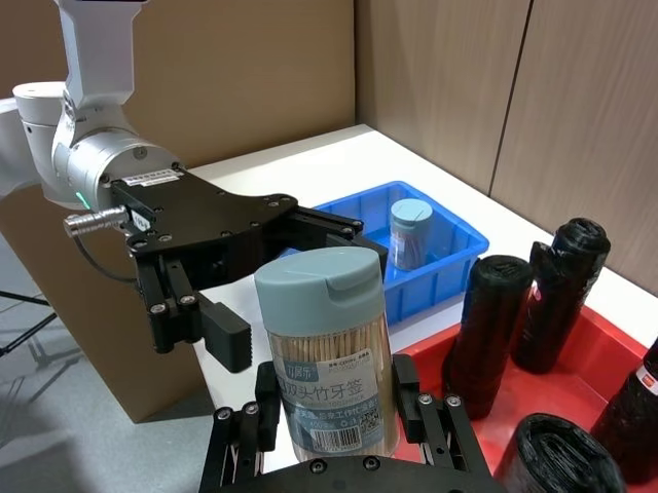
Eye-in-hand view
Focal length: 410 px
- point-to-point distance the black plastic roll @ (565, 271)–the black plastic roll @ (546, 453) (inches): 7.1
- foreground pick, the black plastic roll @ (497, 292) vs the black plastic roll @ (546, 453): black plastic roll @ (546, 453)
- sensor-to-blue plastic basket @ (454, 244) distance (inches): 19.7
